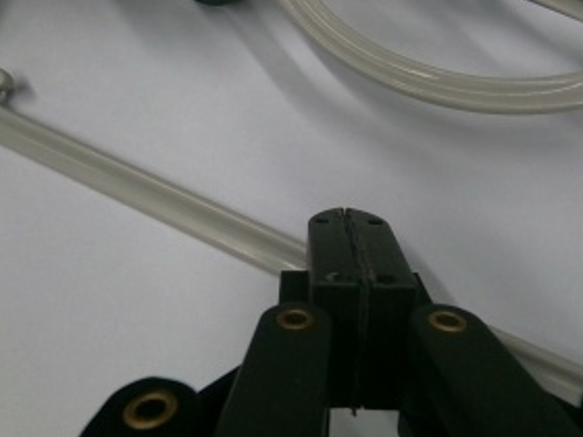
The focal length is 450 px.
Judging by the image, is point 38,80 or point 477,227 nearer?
point 477,227

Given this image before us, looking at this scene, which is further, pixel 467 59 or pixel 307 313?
pixel 467 59

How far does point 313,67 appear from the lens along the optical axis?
144 millimetres

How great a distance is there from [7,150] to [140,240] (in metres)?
0.056

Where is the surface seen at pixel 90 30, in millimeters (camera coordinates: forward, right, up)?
(159, -71, 67)

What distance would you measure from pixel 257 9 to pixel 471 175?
92 mm

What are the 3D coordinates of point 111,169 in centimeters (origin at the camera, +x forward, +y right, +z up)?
(13.7, -5.4, 1.5)

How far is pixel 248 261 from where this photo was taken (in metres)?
0.125

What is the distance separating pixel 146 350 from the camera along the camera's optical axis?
118 mm

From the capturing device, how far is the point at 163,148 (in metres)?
0.139

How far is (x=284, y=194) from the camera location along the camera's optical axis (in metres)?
0.133

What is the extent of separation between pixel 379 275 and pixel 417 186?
0.208 feet

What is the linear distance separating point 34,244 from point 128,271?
0.030 m

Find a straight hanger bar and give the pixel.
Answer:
[86, 167]

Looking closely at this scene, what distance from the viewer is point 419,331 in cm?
6.4

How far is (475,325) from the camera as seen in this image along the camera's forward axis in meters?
0.065

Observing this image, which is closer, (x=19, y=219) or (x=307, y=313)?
(x=307, y=313)

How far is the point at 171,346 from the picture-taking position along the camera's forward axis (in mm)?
117
